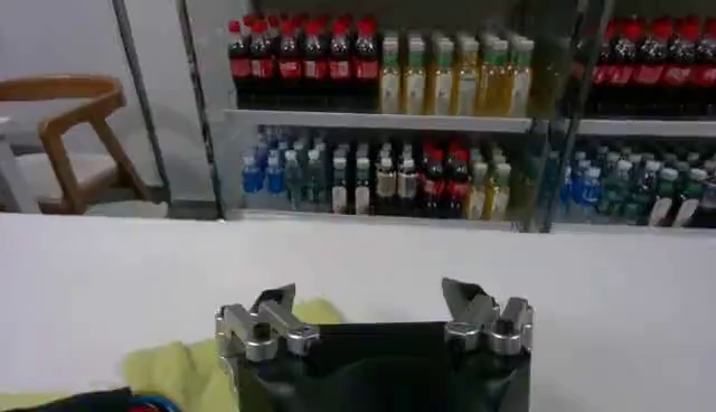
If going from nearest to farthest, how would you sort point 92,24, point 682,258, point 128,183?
point 682,258 < point 128,183 < point 92,24

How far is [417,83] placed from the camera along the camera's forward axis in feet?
3.38

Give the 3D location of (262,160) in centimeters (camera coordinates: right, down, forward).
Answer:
(-32.8, -17.2, 121.6)

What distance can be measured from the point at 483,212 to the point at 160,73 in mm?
1516

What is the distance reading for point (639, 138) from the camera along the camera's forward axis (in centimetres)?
122.8

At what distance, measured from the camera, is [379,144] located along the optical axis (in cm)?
128.6

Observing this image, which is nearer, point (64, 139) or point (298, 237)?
point (298, 237)

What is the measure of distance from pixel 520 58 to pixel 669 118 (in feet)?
1.48

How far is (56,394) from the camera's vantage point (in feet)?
0.77

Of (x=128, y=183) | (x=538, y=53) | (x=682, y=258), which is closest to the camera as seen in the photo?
(x=682, y=258)

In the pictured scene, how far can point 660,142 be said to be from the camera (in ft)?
4.01

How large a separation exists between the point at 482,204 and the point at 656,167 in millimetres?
514

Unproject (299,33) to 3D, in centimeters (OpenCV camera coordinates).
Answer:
(-17.7, -50.3, 103.2)

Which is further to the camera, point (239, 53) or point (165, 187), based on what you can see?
point (165, 187)

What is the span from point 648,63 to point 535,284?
3.244ft

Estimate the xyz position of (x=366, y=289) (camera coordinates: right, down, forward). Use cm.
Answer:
(0.4, 6.6, 32.2)

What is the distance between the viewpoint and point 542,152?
3.267ft

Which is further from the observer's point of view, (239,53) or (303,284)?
(239,53)

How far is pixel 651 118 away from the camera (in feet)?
3.31

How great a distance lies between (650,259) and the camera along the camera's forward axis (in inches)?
14.28

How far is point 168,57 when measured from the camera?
1.61m

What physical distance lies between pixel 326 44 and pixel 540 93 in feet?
1.96

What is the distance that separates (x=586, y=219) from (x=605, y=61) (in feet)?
1.54
